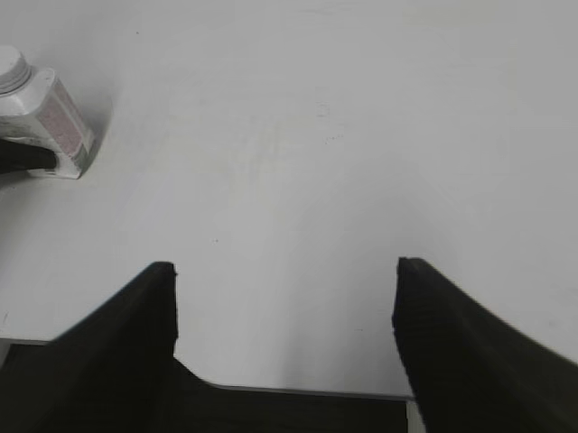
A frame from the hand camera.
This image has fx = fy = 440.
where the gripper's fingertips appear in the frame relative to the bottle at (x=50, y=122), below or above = below
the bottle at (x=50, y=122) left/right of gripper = left
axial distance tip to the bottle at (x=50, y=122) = 0.286 metres
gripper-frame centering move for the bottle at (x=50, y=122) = 0.199 metres left; 0.025 metres down
